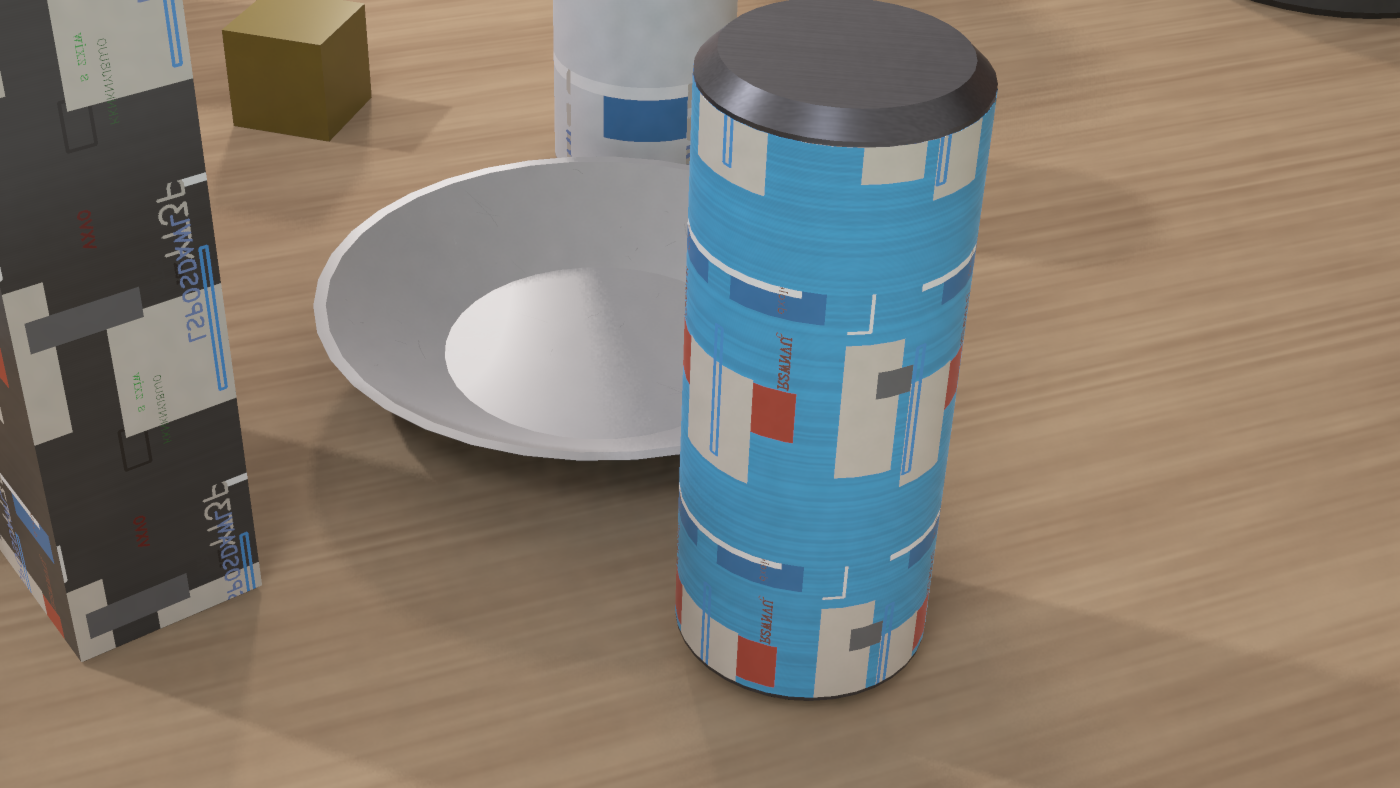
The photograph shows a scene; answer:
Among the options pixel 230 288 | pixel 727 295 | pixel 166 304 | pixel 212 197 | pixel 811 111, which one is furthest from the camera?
pixel 212 197

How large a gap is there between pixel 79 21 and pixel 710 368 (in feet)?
0.41

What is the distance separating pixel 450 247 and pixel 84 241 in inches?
6.66

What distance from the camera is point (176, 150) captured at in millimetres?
341

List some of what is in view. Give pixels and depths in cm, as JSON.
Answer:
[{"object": "can", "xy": [823, 336], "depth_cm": 32.6}]

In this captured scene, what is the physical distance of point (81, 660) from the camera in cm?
38.4

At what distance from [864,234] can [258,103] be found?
12.24 inches

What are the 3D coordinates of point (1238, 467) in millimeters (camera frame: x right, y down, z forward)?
(130, 18, 452)

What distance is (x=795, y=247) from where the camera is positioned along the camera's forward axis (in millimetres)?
317

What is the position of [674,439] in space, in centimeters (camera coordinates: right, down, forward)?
(-0.6, 1.1, 43.3)

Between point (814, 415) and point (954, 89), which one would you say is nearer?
point (954, 89)

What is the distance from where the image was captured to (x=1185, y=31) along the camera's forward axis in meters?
0.66

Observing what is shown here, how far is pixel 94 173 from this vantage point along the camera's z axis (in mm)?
332

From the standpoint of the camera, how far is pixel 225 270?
51.1 cm

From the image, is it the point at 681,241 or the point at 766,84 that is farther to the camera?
the point at 681,241

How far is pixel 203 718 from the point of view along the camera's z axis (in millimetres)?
373

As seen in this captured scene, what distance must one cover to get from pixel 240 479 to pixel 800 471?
0.12 meters

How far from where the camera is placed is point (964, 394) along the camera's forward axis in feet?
1.55
